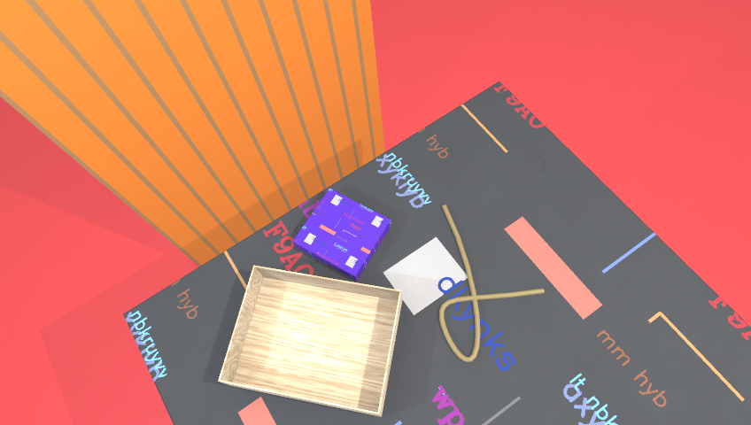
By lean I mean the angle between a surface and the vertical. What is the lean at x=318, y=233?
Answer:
around 90°
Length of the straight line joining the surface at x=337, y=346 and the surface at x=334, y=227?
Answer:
around 13.5 cm
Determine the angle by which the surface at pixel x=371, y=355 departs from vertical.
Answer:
around 90°
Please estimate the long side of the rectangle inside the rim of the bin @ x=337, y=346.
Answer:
around 16.2 cm
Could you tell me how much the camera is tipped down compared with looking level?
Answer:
around 65°
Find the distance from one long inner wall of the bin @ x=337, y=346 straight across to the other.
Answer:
around 12.2 cm
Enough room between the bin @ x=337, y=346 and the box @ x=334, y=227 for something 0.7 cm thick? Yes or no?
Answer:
yes
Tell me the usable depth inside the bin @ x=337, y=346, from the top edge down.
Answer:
around 3.8 cm
